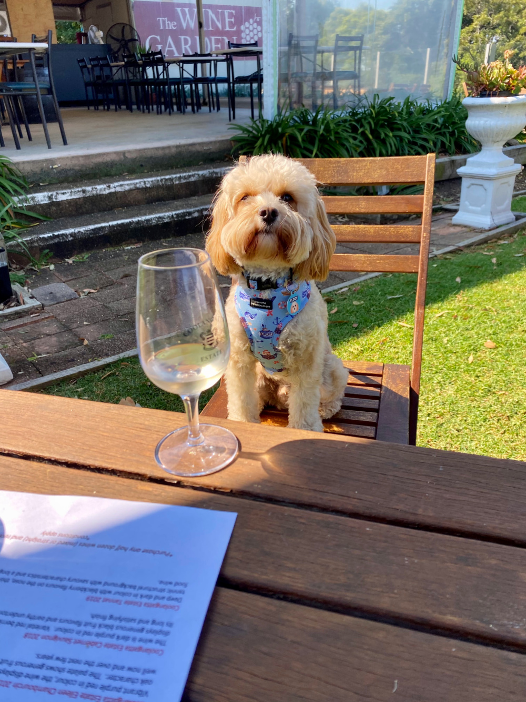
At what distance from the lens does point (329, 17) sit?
25.9 feet

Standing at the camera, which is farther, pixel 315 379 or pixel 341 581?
pixel 315 379

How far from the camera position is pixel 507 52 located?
6.96 metres

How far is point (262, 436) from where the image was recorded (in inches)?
41.3

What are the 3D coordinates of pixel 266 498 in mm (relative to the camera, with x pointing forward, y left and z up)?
(880, -6, -249)

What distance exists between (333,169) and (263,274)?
0.64 metres

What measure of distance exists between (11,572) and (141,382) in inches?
116

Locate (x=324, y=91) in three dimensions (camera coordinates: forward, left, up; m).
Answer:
(8.19, -0.97, 4.05)

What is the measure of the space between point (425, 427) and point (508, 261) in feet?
10.8

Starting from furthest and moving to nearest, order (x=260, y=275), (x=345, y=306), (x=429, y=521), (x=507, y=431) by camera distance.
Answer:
1. (x=345, y=306)
2. (x=507, y=431)
3. (x=260, y=275)
4. (x=429, y=521)

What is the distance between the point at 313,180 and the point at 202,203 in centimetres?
454

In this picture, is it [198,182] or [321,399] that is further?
[198,182]

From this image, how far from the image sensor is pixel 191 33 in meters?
16.1

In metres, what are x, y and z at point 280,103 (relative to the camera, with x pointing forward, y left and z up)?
(7.76, -0.25, 3.67)

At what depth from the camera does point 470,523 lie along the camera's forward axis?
2.69ft

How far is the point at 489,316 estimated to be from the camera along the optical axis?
174 inches

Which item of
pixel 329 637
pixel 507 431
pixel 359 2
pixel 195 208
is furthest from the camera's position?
pixel 359 2

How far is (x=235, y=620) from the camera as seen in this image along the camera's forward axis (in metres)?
0.67

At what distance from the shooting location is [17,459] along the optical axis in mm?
997

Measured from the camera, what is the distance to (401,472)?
36.8 inches

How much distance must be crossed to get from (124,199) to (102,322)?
2583 mm

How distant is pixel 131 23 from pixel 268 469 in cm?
1810
